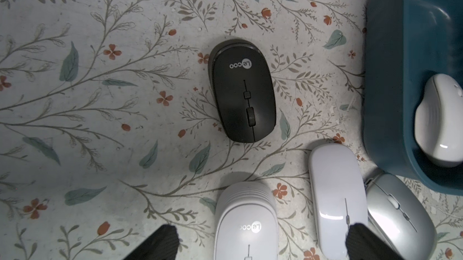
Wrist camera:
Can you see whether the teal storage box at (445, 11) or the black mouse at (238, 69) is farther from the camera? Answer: The farther one is the teal storage box.
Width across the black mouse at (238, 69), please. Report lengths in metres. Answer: Roughly 0.055 m.
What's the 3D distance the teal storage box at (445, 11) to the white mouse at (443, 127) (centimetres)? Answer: 16.3 cm or so.
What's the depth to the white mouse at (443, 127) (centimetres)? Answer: 21.0 cm, roughly.
